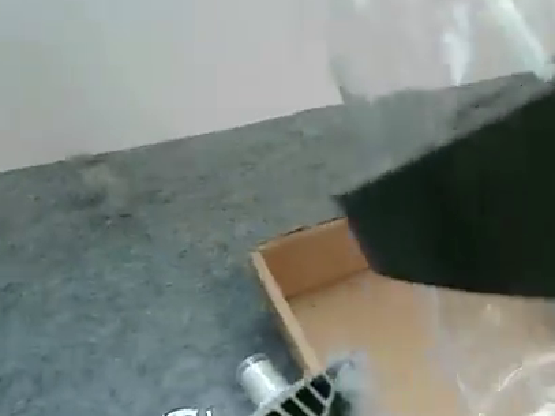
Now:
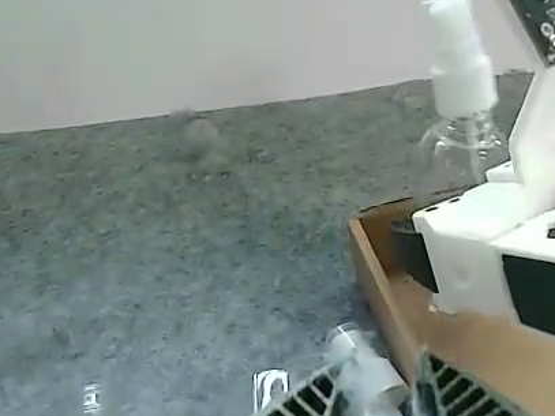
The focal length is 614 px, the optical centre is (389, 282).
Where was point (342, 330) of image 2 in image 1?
[251, 362]
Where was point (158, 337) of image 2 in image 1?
[68, 387]
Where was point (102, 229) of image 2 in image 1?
[2, 284]
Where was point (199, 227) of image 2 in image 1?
[104, 271]
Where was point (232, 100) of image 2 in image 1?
[129, 141]
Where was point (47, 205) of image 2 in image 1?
out of view
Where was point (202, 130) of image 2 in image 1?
[101, 173]
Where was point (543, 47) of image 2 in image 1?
moved
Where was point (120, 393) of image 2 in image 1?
out of view
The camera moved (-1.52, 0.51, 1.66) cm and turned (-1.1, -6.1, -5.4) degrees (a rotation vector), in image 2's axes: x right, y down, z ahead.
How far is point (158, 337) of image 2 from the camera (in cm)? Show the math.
Match in image 1: (68, 387)
Lens distortion: small
Without the rotation = (68, 387) rotated by (1.1, 6.1, 5.4) degrees = (140, 344)
Shift in x = 140 - 158 = -18 px
Pixels from centre = 140 - 389 = -249 px
Depth = (focal length * move right - pixels from centre * move ahead) / shift = (614 * (-1.52) - (-249) * 1.66) / (-18) = (-933.28 - (-413.34)) / (-18) = -519.94 / (-18) = 28.9 cm
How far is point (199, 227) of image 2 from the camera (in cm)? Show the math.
Match in image 1: (104, 271)
Lens distortion: small
Without the rotation = (104, 271) rotated by (1.1, 6.1, 5.4) degrees = (182, 237)
Shift in x = 182 - 199 = -17 px
Pixels from centre = 182 - 389 = -207 px
Depth = (focal length * move right - pixels from centre * move ahead) / shift = (614 * (-1.52) - (-207) * 1.66) / (-17) = (-933.28 - (-343.62)) / (-17) = -589.66 / (-17) = 34.7 cm
